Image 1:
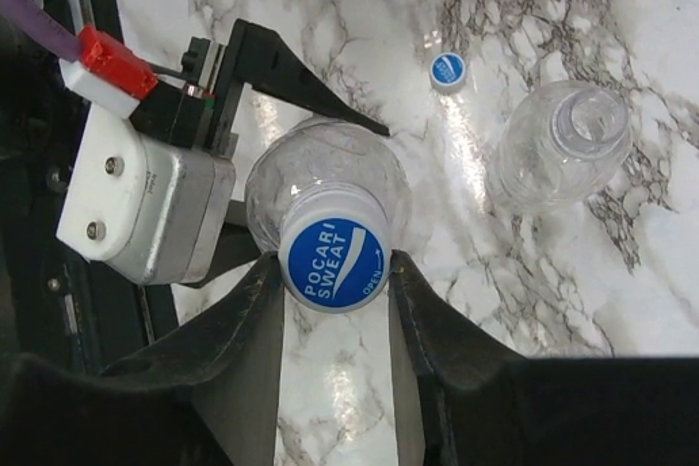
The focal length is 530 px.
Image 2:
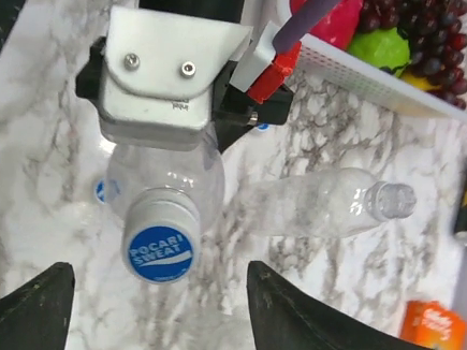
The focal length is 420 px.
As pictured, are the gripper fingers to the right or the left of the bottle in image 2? Left
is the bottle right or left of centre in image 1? Right
